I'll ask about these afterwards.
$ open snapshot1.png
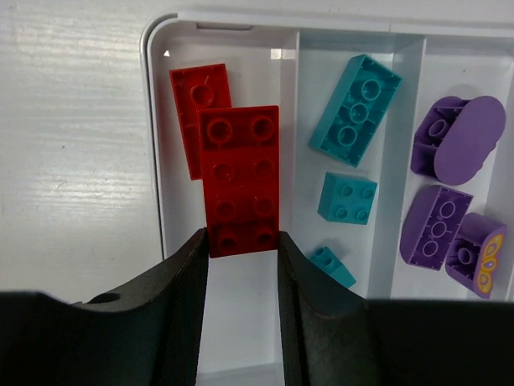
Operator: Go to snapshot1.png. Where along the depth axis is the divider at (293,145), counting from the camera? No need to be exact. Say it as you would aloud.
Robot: twenty-one centimetres
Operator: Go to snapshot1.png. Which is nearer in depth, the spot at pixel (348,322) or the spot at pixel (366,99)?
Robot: the spot at pixel (348,322)
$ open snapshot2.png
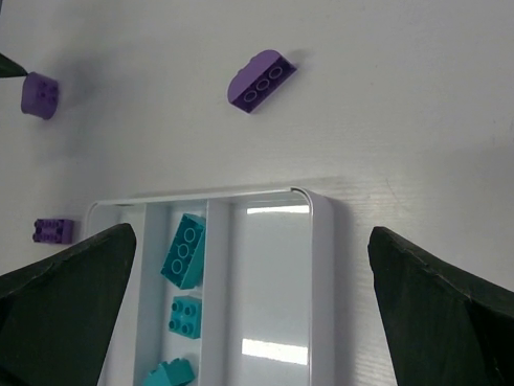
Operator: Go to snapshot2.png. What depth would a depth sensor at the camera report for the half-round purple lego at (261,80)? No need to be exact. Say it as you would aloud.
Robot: thirty-seven centimetres
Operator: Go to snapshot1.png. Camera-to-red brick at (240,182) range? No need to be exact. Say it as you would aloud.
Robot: thirteen centimetres
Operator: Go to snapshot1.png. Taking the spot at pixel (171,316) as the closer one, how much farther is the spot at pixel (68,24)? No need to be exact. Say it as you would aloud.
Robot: eleven centimetres
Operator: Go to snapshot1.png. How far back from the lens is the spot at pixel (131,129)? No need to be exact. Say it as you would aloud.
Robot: twenty-one centimetres
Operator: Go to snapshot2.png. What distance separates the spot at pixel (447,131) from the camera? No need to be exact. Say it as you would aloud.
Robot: thirty centimetres
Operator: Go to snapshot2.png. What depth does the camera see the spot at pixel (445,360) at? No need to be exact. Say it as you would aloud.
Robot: nine centimetres
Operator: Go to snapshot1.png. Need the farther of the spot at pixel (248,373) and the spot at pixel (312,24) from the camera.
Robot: the spot at pixel (248,373)
